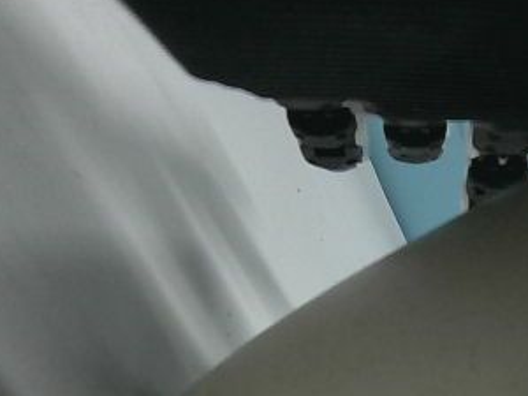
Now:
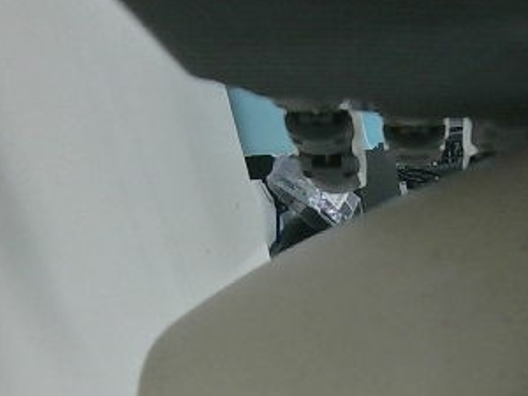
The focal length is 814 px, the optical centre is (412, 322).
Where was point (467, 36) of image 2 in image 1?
on the gripper
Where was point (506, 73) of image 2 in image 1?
on the gripper
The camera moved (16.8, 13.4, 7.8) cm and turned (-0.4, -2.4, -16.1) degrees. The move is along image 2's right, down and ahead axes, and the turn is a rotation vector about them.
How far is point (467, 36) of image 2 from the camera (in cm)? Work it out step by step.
Same point in image 1: it moves with the camera, so can't triangulate
Depth ~ 10.1 cm
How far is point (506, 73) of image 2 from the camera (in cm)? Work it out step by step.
Same point in image 1: it moves with the camera, so can't triangulate
Depth ~ 10.8 cm
